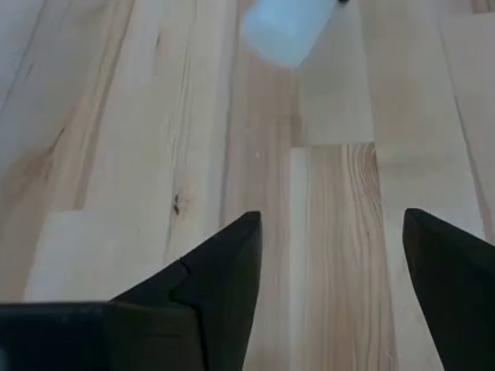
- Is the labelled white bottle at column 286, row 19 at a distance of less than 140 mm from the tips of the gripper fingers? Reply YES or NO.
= YES
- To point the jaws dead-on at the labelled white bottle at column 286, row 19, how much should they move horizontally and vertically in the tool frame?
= left: 15 mm, then up: 56 mm
